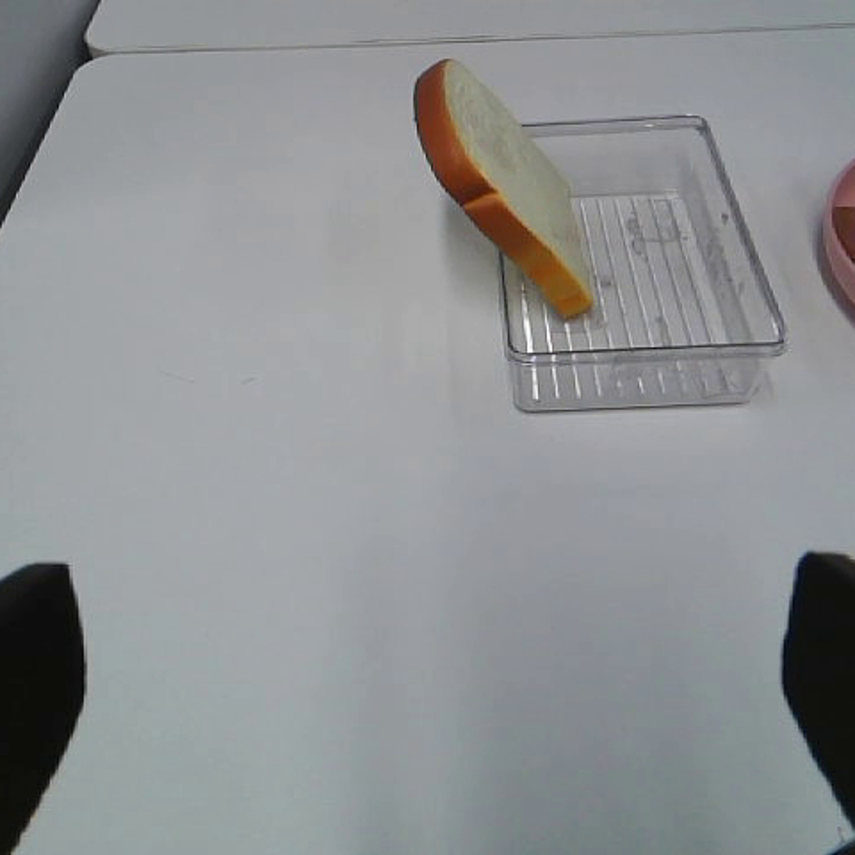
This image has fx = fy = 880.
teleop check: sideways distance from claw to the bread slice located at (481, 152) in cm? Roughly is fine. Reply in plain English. About 3 centimetres to the right.
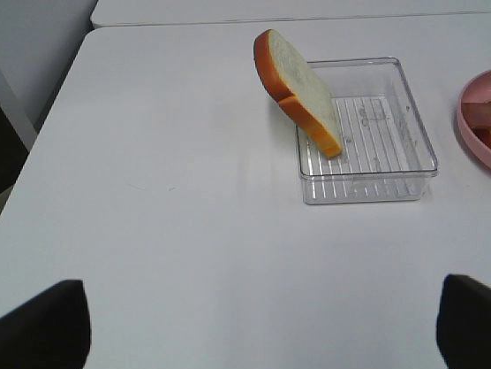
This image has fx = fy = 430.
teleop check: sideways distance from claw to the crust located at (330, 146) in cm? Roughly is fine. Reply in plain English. About 8 centimetres to the right.
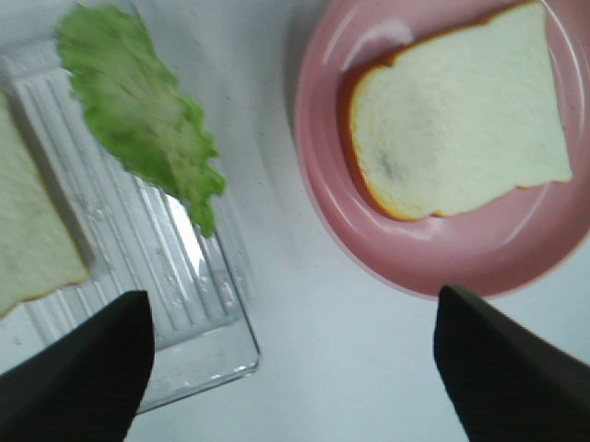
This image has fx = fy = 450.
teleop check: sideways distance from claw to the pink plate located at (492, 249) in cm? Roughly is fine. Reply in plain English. About 13 centimetres to the right.
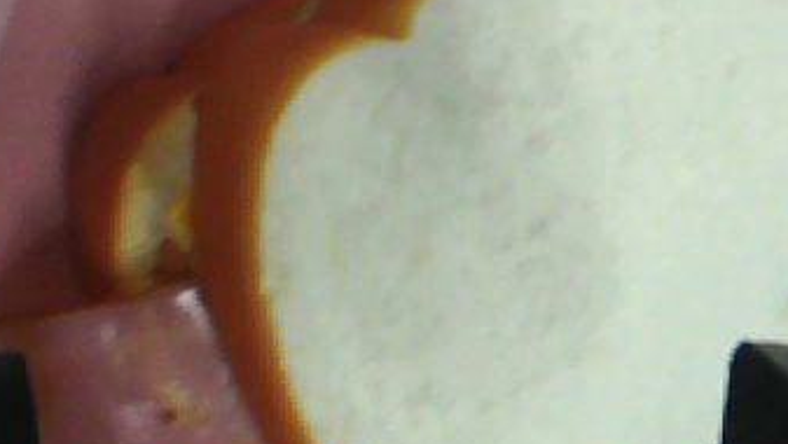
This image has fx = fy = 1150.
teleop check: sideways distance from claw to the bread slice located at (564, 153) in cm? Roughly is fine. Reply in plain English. About 3 centimetres to the right.
